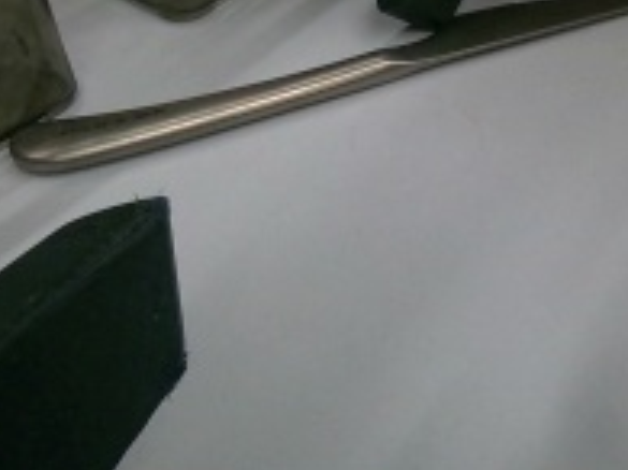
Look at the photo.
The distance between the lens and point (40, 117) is 215 millimeters.
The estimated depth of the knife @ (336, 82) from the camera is 215 millimeters.
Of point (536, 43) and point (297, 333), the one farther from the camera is point (536, 43).
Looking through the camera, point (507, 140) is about 203 millimeters away.
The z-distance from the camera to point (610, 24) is 237 millimeters.
